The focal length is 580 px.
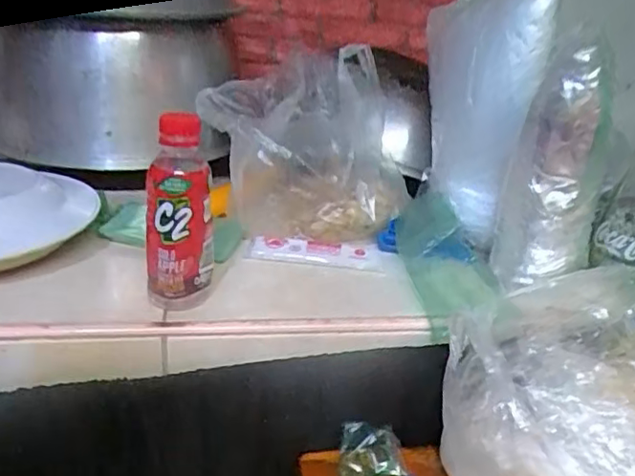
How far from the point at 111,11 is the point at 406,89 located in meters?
0.338

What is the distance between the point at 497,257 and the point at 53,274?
402 mm

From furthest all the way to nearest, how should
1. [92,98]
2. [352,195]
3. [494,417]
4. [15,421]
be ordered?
1. [92,98]
2. [352,195]
3. [15,421]
4. [494,417]

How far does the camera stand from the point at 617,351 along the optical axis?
42.3 centimetres

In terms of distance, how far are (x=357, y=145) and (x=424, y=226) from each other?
108 millimetres

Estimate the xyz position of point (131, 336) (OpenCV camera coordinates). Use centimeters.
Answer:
(-14.3, 7.6, 44.8)

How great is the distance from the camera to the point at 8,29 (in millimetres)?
663

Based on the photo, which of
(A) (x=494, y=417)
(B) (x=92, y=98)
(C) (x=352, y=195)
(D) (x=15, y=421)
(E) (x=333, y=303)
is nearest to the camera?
(A) (x=494, y=417)

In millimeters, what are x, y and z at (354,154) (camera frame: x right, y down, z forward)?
(37, -84, 586)

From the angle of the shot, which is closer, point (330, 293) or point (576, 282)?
point (576, 282)

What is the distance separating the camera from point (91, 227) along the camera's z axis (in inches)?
22.85

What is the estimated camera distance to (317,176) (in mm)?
597

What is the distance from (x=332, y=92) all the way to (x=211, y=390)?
15.05 inches

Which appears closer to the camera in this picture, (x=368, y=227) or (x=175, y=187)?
(x=175, y=187)

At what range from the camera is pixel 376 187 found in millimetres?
599

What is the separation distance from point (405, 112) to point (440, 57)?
0.121m

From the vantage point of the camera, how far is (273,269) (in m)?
0.555

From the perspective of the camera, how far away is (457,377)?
16.33 inches

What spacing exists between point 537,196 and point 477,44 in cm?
16.7

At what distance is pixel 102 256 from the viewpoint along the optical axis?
1.838ft

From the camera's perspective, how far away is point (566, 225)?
49.1 centimetres

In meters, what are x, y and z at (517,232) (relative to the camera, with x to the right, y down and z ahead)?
(0.176, -0.005, 0.514)

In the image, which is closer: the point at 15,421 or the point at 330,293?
the point at 15,421
